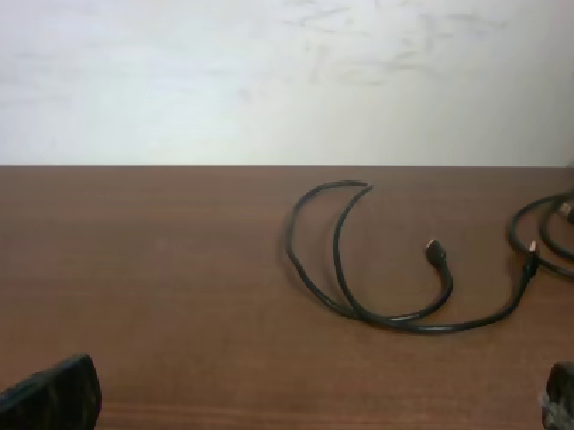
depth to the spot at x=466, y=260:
42 cm
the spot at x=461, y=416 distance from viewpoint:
28 cm
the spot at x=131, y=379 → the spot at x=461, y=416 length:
22 cm
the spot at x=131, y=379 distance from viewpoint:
32 cm
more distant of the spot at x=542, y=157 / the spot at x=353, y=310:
The spot at x=542, y=157
